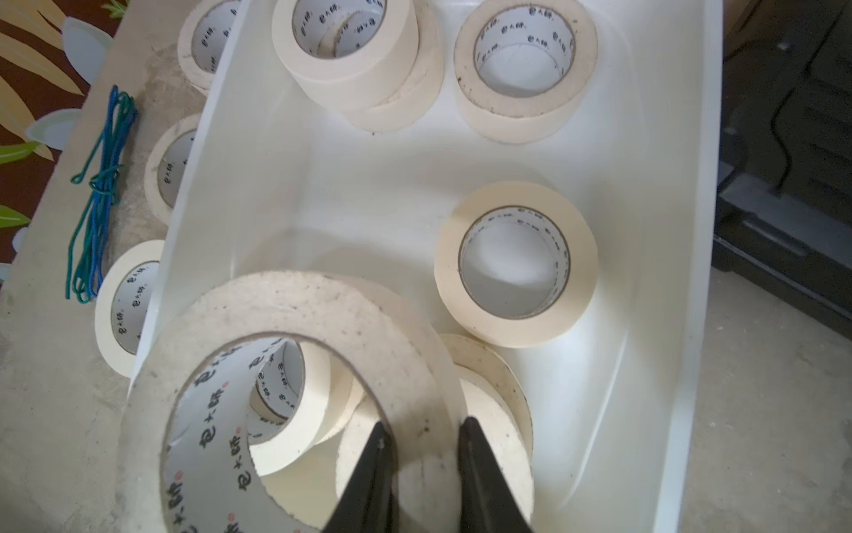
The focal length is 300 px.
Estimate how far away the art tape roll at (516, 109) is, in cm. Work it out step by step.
Physical size ≈ 10.8 cm
Edges: (455, 71), (593, 71)
Apparent size = 593 − 455 = 138 px
Distance = focal length × physical size ÷ apparent size = 300 × 10.8 ÷ 138 = 23.5 cm
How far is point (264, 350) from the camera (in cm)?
12.6
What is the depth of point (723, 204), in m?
0.180
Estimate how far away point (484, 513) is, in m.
0.061
